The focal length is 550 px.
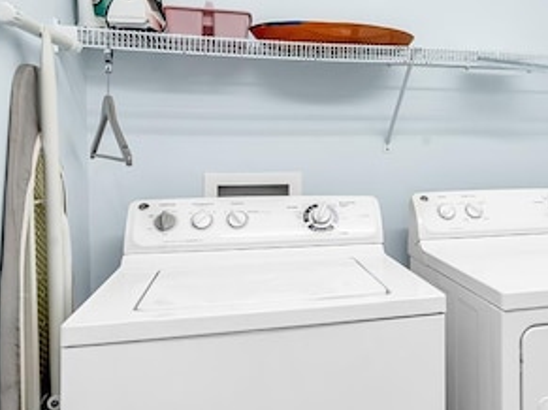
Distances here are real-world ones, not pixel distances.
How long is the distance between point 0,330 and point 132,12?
915 millimetres

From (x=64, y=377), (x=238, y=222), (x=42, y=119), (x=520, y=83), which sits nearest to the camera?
(x=64, y=377)

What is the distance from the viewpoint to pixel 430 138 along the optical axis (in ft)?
6.89

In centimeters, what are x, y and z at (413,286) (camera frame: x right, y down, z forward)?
(34, 20, 130)

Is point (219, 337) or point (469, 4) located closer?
point (219, 337)

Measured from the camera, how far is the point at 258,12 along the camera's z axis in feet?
6.57

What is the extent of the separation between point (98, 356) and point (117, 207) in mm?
963

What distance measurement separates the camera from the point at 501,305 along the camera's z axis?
123 centimetres

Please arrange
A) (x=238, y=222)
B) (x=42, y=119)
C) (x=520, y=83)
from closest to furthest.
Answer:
(x=42, y=119), (x=238, y=222), (x=520, y=83)

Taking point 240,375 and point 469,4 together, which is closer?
point 240,375

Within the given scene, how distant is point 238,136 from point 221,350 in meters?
1.03

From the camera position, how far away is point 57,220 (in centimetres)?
142

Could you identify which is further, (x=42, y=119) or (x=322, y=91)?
(x=322, y=91)

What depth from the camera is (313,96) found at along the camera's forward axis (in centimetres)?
205

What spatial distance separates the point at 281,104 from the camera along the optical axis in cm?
205

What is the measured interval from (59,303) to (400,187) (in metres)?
1.21

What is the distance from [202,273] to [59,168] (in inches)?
17.6

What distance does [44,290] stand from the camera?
4.76 feet

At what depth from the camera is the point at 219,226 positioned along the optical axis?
1.76 m

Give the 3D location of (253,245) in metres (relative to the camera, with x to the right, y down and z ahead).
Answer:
(-0.05, 0.12, 1.74)

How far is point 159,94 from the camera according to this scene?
2031 millimetres

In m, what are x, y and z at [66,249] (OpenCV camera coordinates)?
(-0.48, 0.10, 1.49)

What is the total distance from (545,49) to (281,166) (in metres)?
1.21
